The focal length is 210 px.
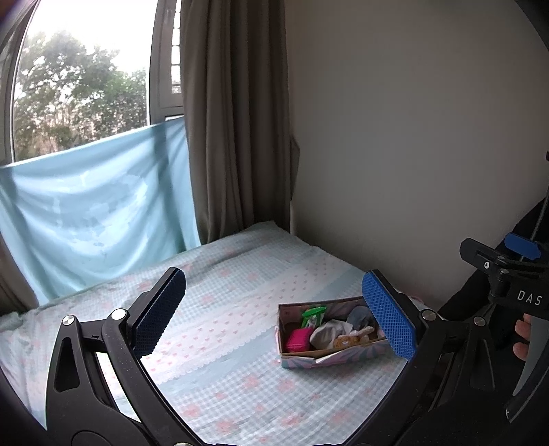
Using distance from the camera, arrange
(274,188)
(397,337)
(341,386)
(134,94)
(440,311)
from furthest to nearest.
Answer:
1. (274,188)
2. (134,94)
3. (440,311)
4. (341,386)
5. (397,337)

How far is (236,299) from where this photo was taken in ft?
2.37

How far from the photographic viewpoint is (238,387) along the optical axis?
0.42 m

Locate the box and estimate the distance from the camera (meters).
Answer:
(329,359), 0.443 meters

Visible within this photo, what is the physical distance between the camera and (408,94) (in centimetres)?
59.2

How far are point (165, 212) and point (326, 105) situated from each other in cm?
99.8

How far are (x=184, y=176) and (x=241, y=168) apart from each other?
0.31 m

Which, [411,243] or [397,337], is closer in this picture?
[397,337]

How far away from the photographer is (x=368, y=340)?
0.51 meters

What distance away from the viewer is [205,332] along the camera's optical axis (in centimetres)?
58.3

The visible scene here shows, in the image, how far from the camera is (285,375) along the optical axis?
45.4 cm

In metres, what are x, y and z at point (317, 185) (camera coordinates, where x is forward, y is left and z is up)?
(1.088, -0.224, 0.131)

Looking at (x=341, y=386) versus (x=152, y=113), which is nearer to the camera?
(x=341, y=386)

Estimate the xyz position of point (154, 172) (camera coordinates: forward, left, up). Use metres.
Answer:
(0.952, 0.617, 0.198)

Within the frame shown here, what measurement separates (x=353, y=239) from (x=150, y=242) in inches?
42.66

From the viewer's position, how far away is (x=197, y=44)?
668 mm

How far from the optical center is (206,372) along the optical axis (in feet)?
1.49

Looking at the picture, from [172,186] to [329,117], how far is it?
876 mm
